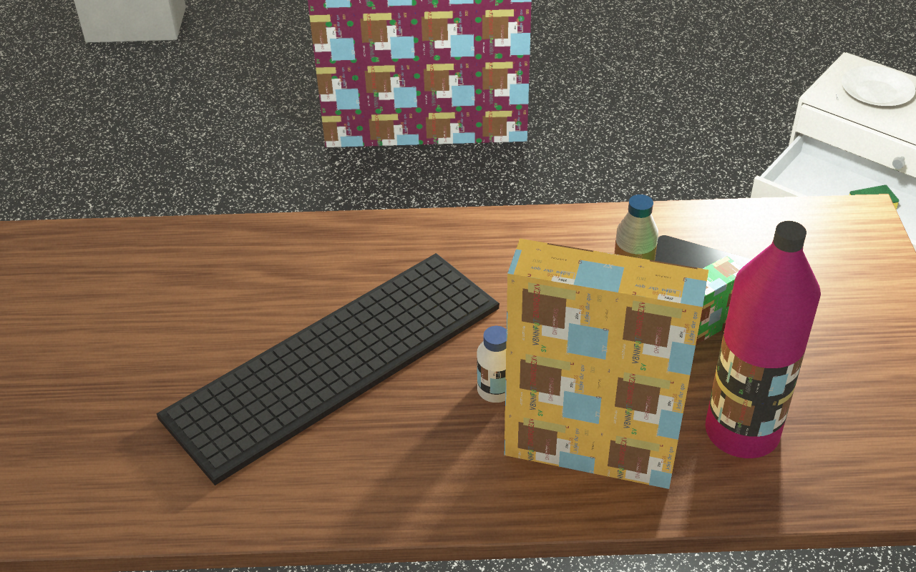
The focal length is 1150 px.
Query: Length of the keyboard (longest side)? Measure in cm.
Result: 43
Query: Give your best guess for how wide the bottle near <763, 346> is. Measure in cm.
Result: 9
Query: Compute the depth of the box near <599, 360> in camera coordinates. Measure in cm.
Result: 119
